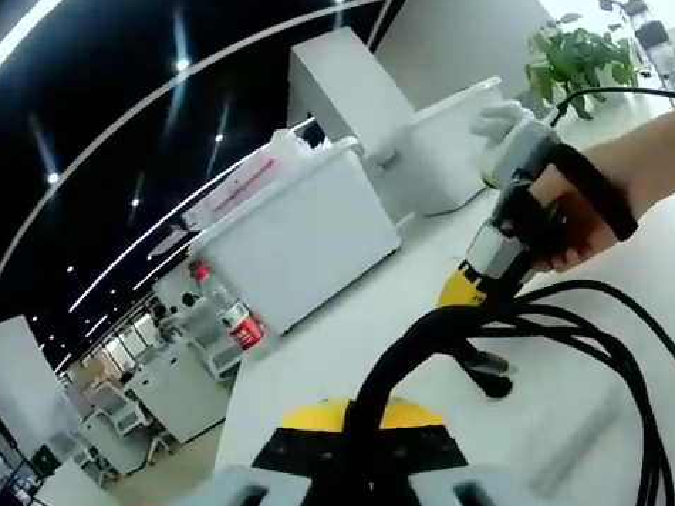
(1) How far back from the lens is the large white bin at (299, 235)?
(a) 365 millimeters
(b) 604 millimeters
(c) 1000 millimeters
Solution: (b) 604 millimeters
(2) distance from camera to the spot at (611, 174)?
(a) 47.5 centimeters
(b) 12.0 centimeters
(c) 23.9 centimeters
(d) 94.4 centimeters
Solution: (b) 12.0 centimeters
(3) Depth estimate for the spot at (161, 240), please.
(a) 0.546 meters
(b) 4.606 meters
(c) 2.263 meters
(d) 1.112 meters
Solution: (b) 4.606 meters
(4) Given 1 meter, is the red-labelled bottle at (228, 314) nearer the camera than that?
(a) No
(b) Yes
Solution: (b) Yes
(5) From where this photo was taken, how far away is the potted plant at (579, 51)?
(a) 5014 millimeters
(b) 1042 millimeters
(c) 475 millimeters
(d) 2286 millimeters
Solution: (c) 475 millimeters
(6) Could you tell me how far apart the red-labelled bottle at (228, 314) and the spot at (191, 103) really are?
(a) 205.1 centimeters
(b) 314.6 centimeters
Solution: (b) 314.6 centimeters
